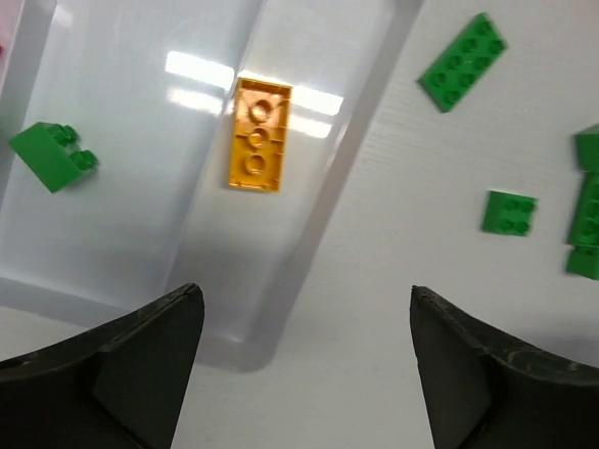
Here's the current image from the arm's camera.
**Question:** Going straight, would the gripper come within 2 inches of the small orange-yellow studded plastic brick at (262, 107)?
**Answer:** Yes

**Question:** Does a leftward translation of the gripper move it toward the green brick at (480, 45)?
**Answer:** No

**Question:** Would advancing the gripper 8 inches along its pointing direction leave the fingertips short of the point level with the small orange-yellow studded plastic brick at (262, 107)?
**Answer:** No

